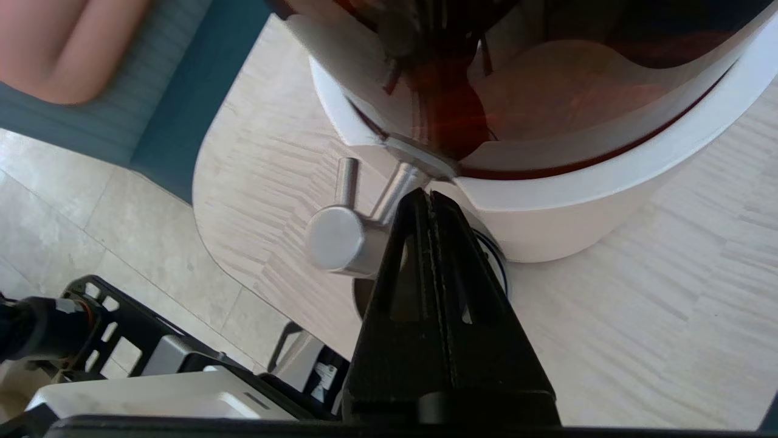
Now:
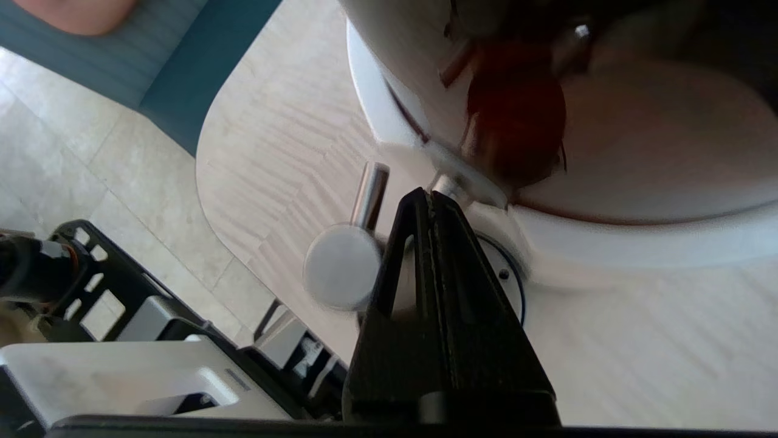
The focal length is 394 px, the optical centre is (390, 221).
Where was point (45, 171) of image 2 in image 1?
[42, 241]
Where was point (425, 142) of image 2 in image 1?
[385, 139]
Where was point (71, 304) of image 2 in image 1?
[89, 356]
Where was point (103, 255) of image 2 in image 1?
[115, 305]
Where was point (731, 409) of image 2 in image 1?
[704, 344]
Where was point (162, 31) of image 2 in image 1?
[144, 90]
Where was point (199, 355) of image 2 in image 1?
[218, 383]
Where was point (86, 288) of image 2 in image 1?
[102, 338]
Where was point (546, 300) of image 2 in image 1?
[527, 276]
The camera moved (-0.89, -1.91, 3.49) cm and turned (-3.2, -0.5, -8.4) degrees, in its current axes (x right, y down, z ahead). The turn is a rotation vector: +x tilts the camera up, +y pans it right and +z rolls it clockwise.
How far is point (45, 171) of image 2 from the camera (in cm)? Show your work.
In image 1: (42, 241)
Lens distortion: small
Corrected for the turn = (42, 241) rotated by (3.2, 0.5, 8.4) degrees = (50, 168)
Parallax in x = 50 - 45 = 5 px, too small to triangulate
Estimated depth ≈ 186.5 cm
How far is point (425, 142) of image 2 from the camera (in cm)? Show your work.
In image 1: (385, 139)
Lens distortion: small
Corrected for the turn = (385, 139) rotated by (3.2, 0.5, 8.4) degrees = (402, 116)
Parallax in y = 116 - 142 = -26 px
Pixels from centre = 116 - 221 = -105 px
Depth = (focal length · move down - pixels from centre · move ahead) / parallax = (394 · (-1.91) - (-105) · 3.49) / (-26) = (-752.54 - (-366.45)) / (-26) = -386.09 / (-26) = 14.8 cm
